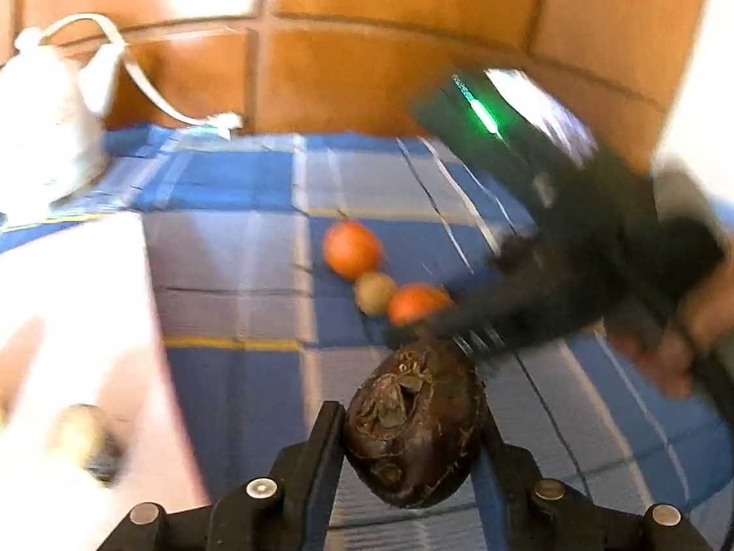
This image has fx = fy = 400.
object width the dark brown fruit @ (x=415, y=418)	0.043 metres.
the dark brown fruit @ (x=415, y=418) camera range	0.096 metres.
